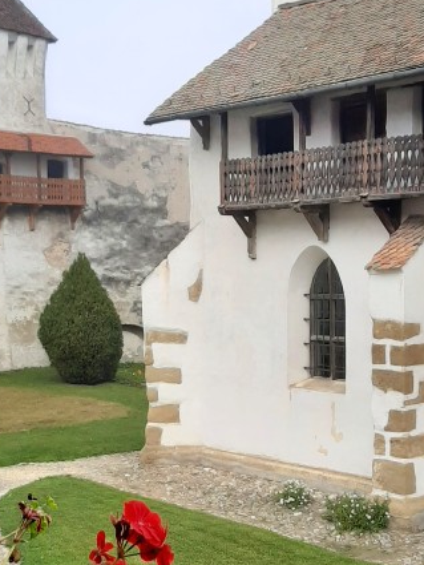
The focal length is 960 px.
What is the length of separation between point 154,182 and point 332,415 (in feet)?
65.6

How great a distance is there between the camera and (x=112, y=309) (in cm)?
2833

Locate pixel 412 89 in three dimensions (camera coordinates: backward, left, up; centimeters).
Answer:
(-1447, -297, 285)

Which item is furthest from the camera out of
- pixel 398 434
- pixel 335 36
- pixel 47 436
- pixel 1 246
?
pixel 1 246

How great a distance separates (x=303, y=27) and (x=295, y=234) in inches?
151

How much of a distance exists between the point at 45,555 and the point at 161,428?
19.5ft

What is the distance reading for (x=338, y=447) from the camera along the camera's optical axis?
15209 millimetres

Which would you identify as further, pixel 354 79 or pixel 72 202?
pixel 72 202

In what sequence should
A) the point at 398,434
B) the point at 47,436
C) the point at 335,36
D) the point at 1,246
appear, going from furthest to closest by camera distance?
the point at 1,246
the point at 47,436
the point at 335,36
the point at 398,434

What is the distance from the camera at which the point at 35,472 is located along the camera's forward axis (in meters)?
17.0

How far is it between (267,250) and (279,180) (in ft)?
5.18

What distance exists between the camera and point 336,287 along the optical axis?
15.7 metres

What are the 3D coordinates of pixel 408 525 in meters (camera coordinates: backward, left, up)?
(-13.14, -2.70, -3.34)

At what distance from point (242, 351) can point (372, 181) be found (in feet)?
14.2

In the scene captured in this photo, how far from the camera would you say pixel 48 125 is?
31.6m

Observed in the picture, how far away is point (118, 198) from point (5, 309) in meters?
5.81

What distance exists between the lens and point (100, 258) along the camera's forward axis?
1290 inches

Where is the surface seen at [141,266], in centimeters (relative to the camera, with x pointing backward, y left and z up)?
(-3356, 246, 55)

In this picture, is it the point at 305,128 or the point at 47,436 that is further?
the point at 47,436

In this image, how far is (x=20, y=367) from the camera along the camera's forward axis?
3033cm

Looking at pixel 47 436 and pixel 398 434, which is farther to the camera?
pixel 47 436

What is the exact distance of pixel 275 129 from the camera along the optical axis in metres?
16.9

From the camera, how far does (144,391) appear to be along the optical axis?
26.6 m
